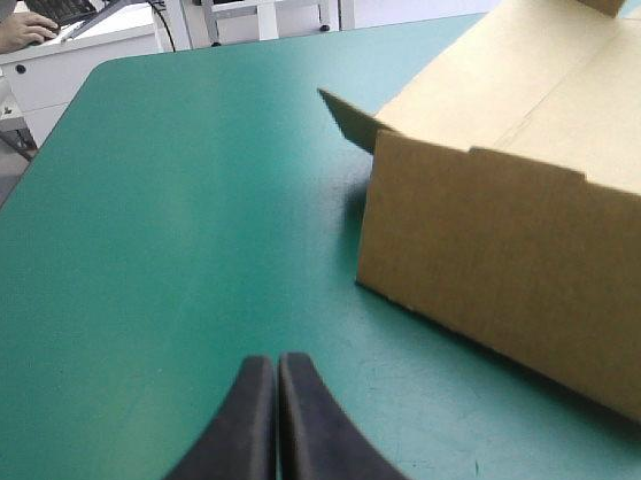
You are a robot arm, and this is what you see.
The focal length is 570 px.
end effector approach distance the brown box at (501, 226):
0.166 m.
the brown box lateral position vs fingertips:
Right: 0.115 m.
